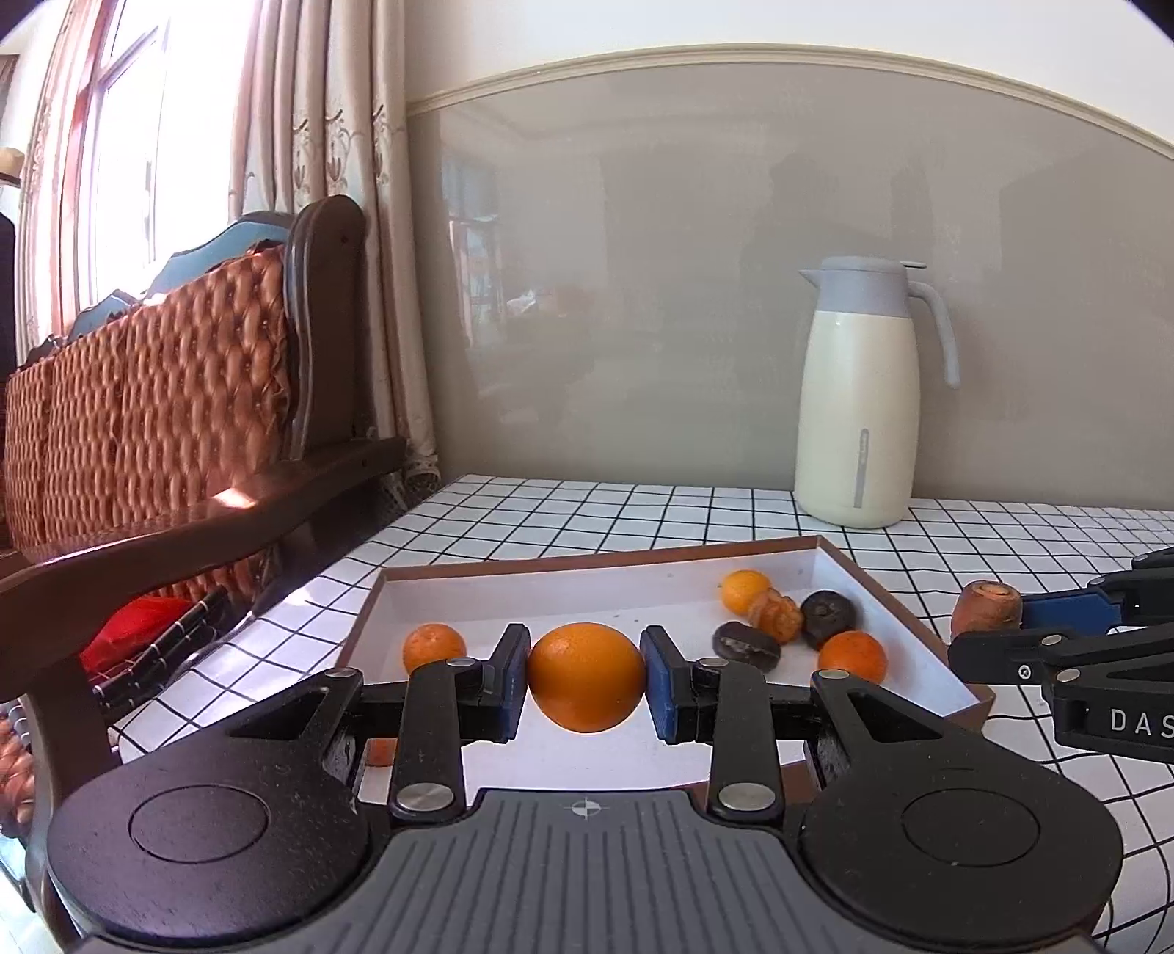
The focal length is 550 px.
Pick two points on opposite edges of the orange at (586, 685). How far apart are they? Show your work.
Physical size ≈ 2.9 cm
Edge pixels: (586, 622), (586, 733)
Apparent size = 733 - 622 = 111 px
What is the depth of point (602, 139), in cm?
57.7
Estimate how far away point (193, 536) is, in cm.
38.5
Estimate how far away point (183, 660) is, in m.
0.498
